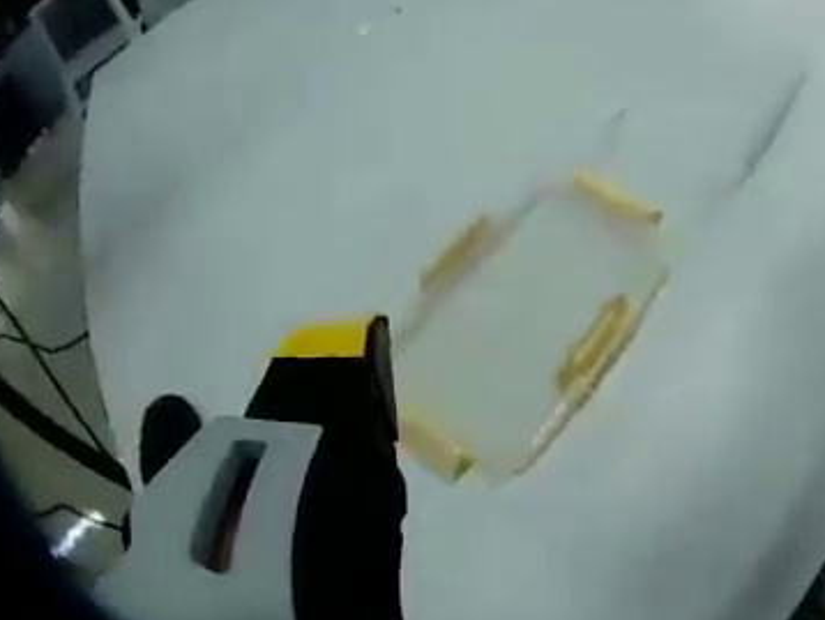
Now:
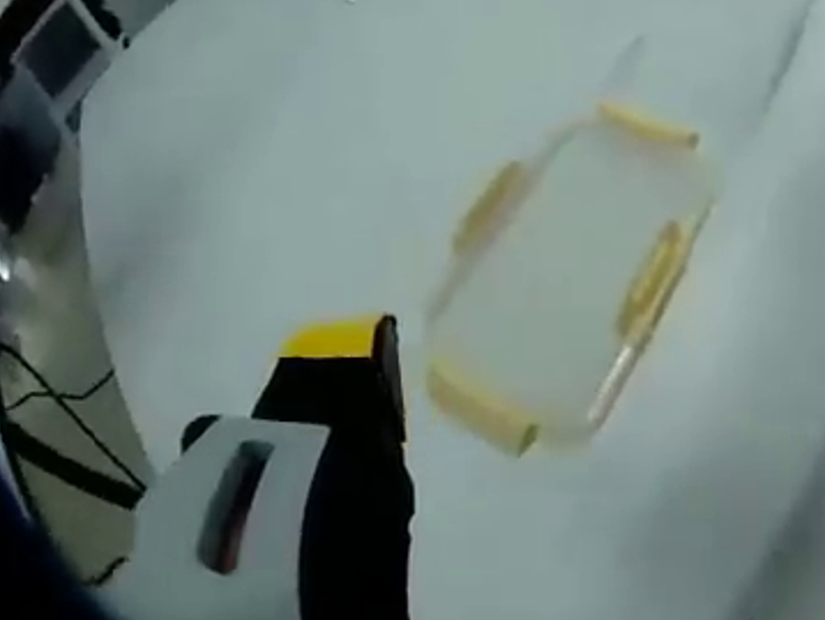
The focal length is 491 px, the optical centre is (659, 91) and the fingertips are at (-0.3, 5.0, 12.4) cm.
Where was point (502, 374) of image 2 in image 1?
[451, 408]
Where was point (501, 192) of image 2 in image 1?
[471, 242]
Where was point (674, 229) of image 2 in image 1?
[621, 301]
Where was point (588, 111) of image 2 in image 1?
[564, 178]
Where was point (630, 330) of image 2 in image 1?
[569, 387]
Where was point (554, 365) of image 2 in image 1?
[498, 407]
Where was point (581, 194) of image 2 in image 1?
[545, 255]
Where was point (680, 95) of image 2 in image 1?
[654, 171]
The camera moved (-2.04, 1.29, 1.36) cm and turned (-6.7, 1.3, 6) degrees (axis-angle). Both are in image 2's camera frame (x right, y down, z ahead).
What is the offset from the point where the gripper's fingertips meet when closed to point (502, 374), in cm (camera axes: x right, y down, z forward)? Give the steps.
In image 1: (451, 408)
Lens distortion: too large to triangulate
Depth ≈ 20.0 cm
Right of the camera ≈ -7.6 cm
Down from the camera ≈ 13.7 cm
From the fingertips = (right, down, depth) − fingertips = (-7.6, 13.7, 20.0) − (-0.3, 5.0, 12.4) = (-7.3, 8.7, 7.6) cm
Is that point where the fingertips would close? no
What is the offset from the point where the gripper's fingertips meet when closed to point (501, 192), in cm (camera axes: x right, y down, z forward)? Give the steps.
In image 1: (471, 242)
Lens distortion: too large to triangulate
Depth ≈ 25.1 cm
Right of the camera ≈ -8.6 cm
Down from the camera ≈ 5.4 cm
From the fingertips = (right, down, depth) − fingertips = (-8.6, 5.4, 25.1) − (-0.3, 5.0, 12.4) = (-8.3, 0.4, 12.7) cm
Is that point where the fingertips would close? no
